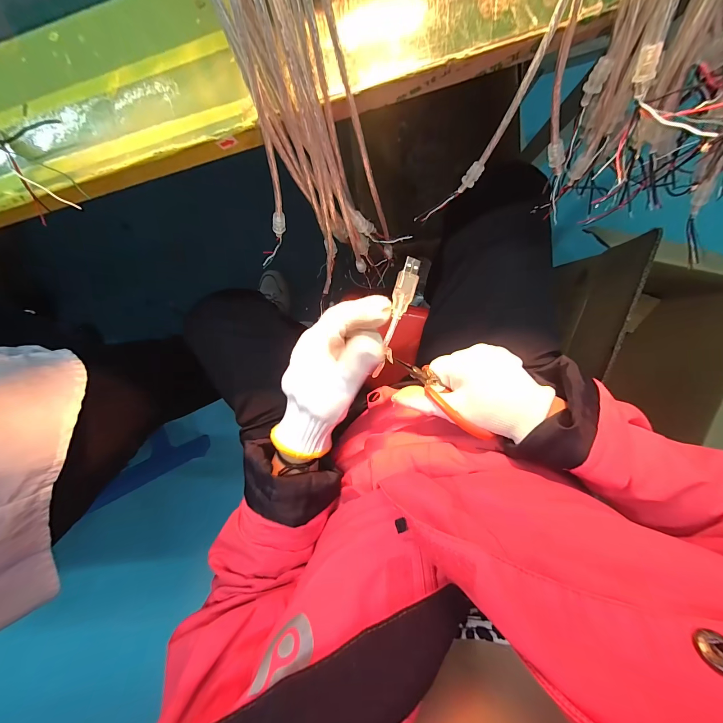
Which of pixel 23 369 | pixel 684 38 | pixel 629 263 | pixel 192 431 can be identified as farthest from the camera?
pixel 192 431

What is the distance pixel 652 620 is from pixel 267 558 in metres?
0.261

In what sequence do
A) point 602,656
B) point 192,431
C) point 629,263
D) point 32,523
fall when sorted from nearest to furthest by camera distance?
1. point 602,656
2. point 32,523
3. point 629,263
4. point 192,431

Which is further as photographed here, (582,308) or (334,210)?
(582,308)

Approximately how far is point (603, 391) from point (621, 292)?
348mm

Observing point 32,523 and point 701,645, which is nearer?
point 701,645

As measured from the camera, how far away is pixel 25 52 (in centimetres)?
18.9

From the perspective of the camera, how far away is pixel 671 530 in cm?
23.3

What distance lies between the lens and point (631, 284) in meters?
0.476

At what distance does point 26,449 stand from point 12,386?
0.240 ft

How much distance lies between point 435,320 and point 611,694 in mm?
376

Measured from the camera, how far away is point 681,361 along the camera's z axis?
29.67 inches

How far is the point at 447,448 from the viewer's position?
26.7cm

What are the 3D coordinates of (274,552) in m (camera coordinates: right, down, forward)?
(-0.078, 0.172, 0.276)

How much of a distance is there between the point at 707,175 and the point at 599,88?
0.108m

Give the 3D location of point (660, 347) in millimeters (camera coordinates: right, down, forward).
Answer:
(783, -37, 803)

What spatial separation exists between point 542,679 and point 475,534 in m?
0.054

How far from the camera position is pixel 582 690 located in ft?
0.329

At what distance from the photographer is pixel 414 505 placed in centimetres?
17.1

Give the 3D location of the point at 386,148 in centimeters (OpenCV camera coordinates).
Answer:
(6.0, -51.5, 74.1)

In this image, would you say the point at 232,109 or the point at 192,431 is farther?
the point at 192,431

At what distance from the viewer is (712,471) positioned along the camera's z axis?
0.753ft

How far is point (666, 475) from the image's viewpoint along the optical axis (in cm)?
22.9
